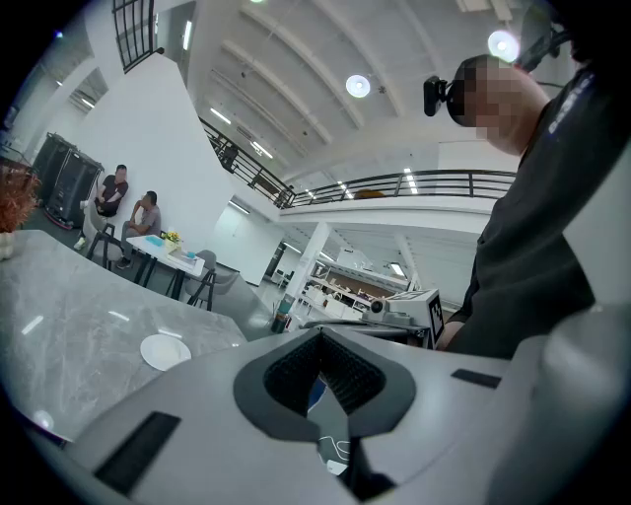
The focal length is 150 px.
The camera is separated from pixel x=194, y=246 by 2399 millimeters.
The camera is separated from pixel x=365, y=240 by 3840 millimeters.
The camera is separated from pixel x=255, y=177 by 4430 millimeters.
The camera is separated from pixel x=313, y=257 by 3142 millimeters.
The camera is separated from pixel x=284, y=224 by 5074 millimeters.
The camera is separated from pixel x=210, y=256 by 2089 millimeters.
